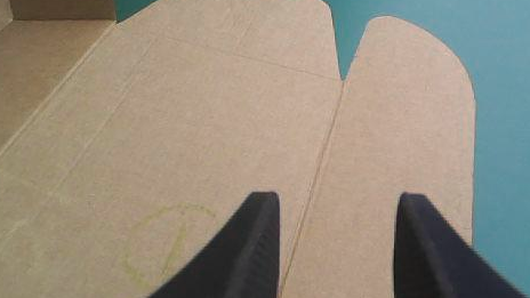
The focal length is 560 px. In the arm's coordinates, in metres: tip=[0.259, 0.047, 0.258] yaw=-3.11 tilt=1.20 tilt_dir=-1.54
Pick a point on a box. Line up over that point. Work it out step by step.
Box: at (174, 146)
Spot straight below the gripper: below the picture
Offset right in the picture: about -0.087 m
Offset up in the picture: about 0.141 m
Picture right, in the arm's axes = (cos(yaw), sin(yaw)) = (cos(-3.11), sin(-3.11)) = (-1.000, -0.032)
Picture up, in the arm's axes = (-sin(yaw), cos(yaw)) = (0.032, -1.000)
Move = offset right * picture right + offset up * picture up = -0.087 * (-1.000, -0.032) + 0.141 * (0.032, -1.000) = (0.092, -0.138) m
New position = tip + move = (0.259, 0.047) + (0.092, -0.138) = (0.351, -0.091) m
Distance to move = sqrt(0.092^2 + (-0.138)^2) = 0.166 m
Already lined up (within 0.02 m)? 0.166 >= 0.02, so no
